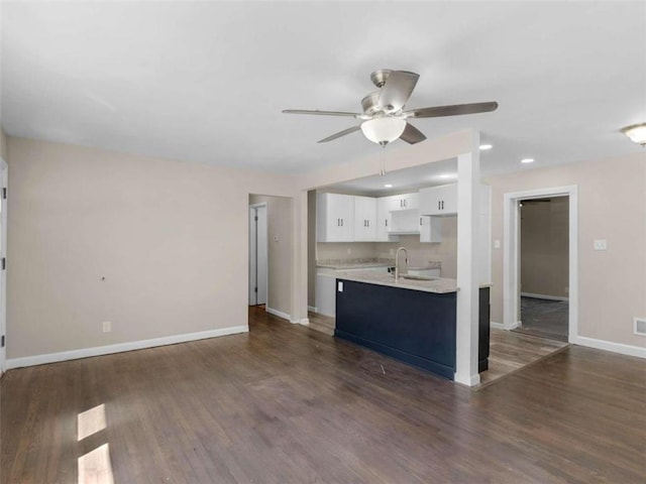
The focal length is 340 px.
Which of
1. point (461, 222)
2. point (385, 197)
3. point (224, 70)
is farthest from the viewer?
point (385, 197)

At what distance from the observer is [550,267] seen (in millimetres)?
8320

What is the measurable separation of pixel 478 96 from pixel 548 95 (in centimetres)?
52

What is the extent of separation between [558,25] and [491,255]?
14.2ft

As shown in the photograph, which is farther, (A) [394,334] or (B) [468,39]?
(A) [394,334]

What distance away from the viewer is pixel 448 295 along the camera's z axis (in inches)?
135

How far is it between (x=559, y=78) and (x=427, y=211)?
382 cm

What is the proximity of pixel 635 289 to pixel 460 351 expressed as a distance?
2.65 meters

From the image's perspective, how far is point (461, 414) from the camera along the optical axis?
8.93 feet

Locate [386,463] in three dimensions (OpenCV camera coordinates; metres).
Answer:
(0.39, 1.37, 2.12)

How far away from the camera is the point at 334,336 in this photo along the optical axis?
4.98 meters

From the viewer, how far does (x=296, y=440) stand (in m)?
2.38

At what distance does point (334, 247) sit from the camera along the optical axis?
7008 mm

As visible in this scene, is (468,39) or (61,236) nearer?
(468,39)

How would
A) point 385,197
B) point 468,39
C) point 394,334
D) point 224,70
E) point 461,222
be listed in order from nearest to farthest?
point 468,39 → point 224,70 → point 461,222 → point 394,334 → point 385,197

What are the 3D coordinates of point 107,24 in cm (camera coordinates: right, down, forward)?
(-111, -112, 176)

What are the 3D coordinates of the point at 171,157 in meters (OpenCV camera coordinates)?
(-2.02, -1.12, 4.54)

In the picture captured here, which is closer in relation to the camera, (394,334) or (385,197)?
(394,334)

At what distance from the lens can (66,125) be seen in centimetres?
329

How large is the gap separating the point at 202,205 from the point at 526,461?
448cm

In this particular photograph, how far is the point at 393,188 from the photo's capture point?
6.76 m

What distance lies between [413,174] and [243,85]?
352 centimetres

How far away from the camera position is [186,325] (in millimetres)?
4730
